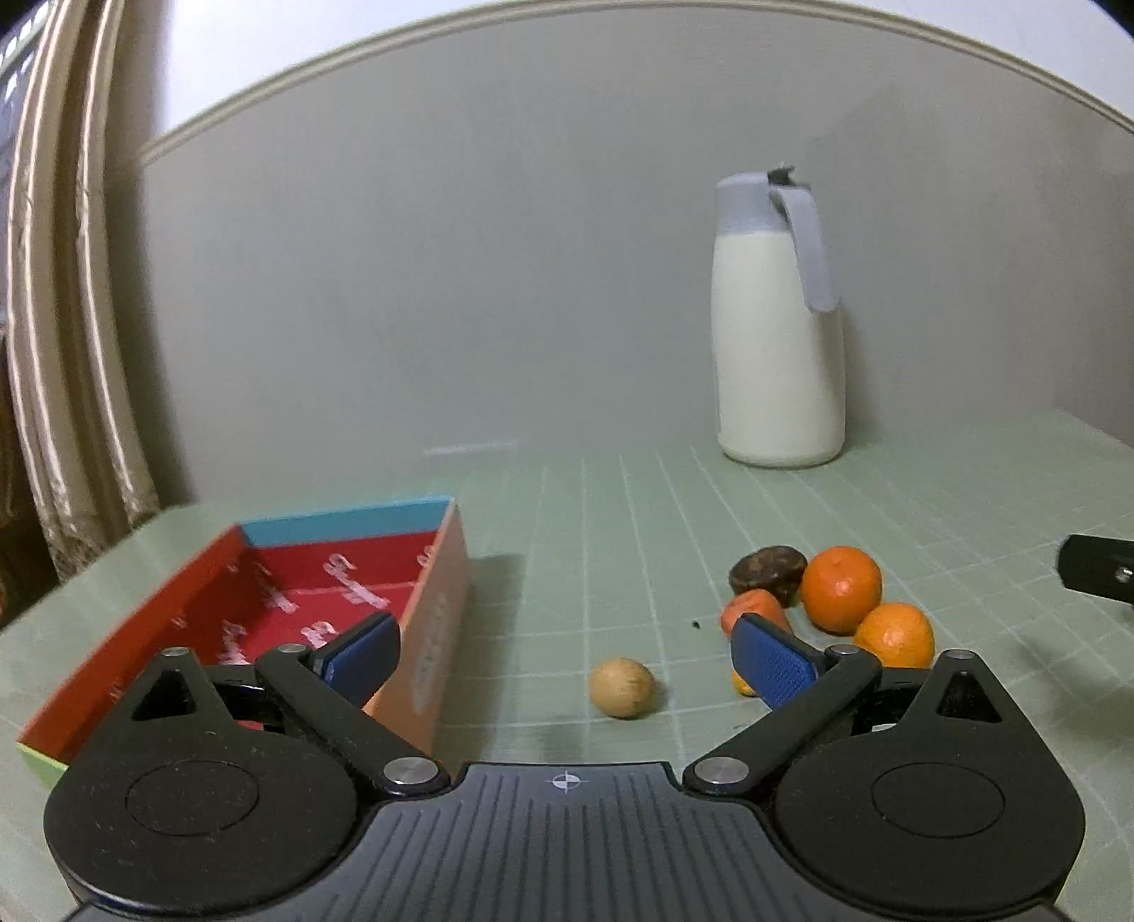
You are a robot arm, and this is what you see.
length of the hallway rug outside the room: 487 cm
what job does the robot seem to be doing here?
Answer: probably sorting fruit into the box
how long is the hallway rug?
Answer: 487 cm
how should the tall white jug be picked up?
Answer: by its handle, keeping it upright
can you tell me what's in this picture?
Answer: a black gripper is over a green gridded tabletop with an open red-lined box, some round fruits and a tall white jug near a grey wall.
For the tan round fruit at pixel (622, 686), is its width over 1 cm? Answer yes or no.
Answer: Yes
